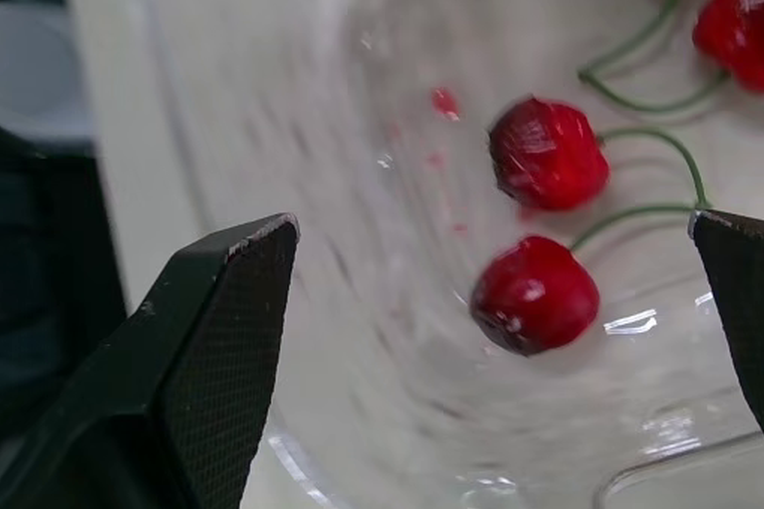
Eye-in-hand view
Jaw opening for the cherries?
1: 12.4 centimetres
2: 1.4 centimetres
3: 6.0 centimetres
4: 2.9 centimetres
Answer:
4
Say the depth of the cherries.
1: 15.3 centimetres
2: 31.2 centimetres
Answer:
1
